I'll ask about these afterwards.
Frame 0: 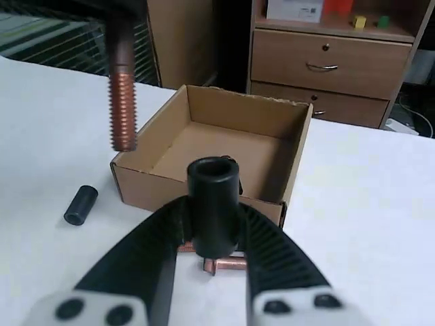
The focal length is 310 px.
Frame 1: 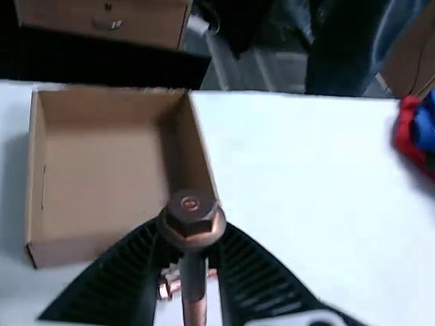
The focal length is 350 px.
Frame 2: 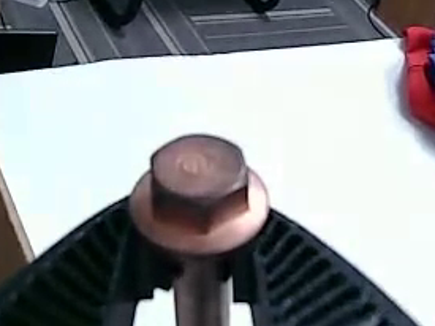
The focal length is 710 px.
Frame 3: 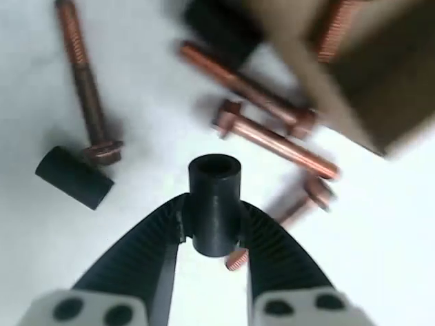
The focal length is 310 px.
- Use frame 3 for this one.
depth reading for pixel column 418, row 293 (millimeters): 207
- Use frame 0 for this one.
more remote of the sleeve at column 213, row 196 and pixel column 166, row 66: pixel column 166, row 66
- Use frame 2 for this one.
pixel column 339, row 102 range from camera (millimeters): 528
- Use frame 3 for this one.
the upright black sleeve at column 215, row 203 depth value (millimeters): 117
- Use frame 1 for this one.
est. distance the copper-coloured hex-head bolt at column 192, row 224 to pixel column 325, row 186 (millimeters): 354
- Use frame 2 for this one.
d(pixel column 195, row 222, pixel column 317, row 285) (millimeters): 22
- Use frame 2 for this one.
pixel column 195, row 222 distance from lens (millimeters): 116
